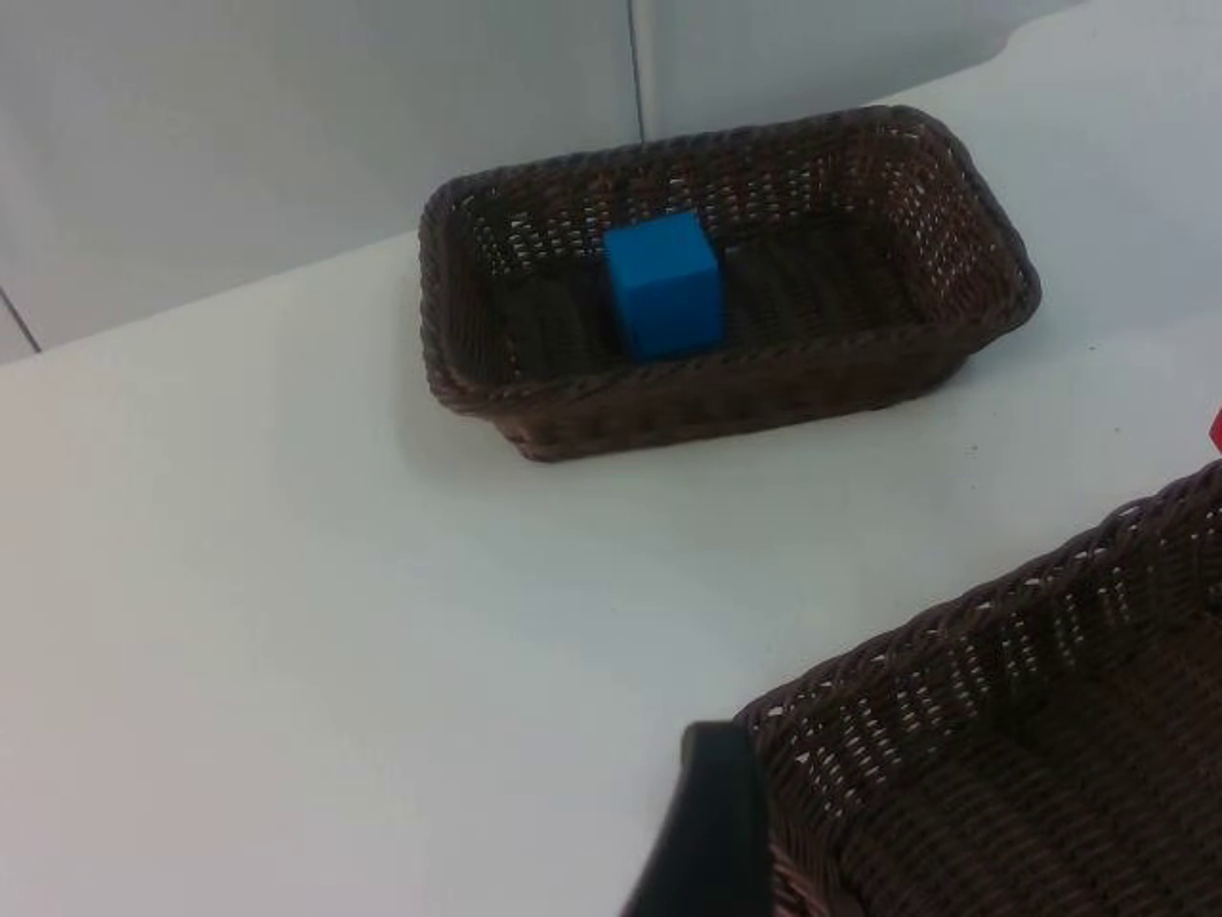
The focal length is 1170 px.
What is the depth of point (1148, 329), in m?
0.620
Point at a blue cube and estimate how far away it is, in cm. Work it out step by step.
Pixel: (667, 285)
Opposite edges: (614, 299), (720, 276)
Span in the image = √((720 - 614)² + (299 - 276)²) = 108 px
Physical span ≈ 5.5 cm
Distance from the camera = focal length · physical span / span in the image = 1170 · 5.5 / 108 = 59.6 cm
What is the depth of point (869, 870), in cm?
8.5
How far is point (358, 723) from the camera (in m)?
0.511
